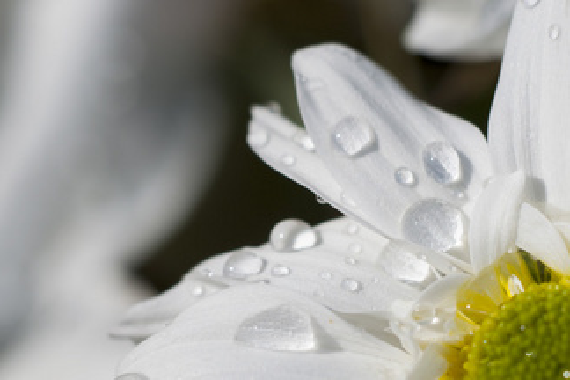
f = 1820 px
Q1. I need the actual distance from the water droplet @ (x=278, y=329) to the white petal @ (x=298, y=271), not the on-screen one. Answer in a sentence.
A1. The 3D distance between the water droplet @ (x=278, y=329) and the white petal @ (x=298, y=271) comes to 5 millimeters.

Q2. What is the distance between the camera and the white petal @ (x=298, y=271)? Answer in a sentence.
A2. The distance from the camera to the white petal @ (x=298, y=271) is 101 millimeters.

